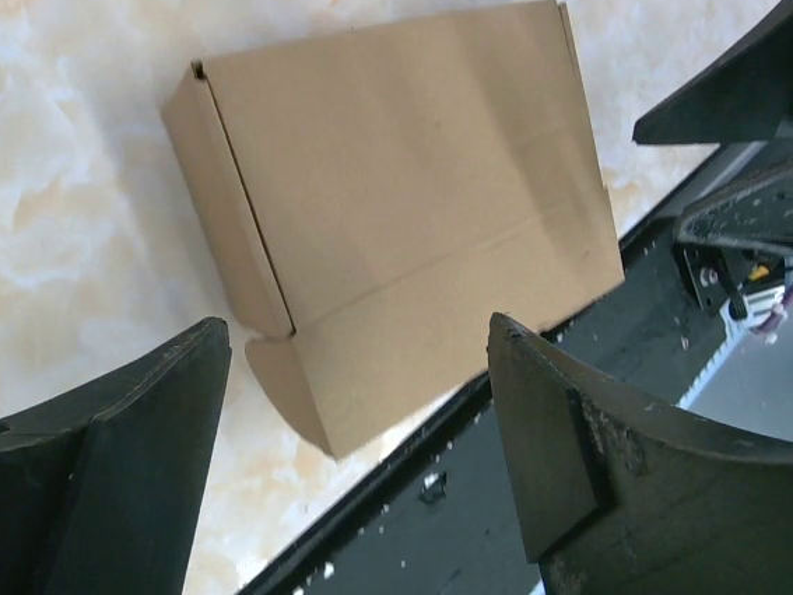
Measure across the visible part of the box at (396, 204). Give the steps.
Actual span ≈ 14.1 cm
Edge pixels: (357, 29), (439, 394)
Apparent span = √((439 − 357)² + (394 − 29)²) = 374 px
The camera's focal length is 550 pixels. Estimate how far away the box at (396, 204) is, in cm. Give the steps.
Distance = focal length × actual span / apparent span = 550 × 14.1 / 374 = 20.7 cm
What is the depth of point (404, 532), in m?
0.28
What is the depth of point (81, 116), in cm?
19.7
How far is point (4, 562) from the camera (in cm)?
6.1
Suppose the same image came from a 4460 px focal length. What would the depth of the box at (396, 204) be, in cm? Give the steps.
Distance = focal length × actual span / apparent span = 4460 × 14.1 / 374 = 168.1 cm
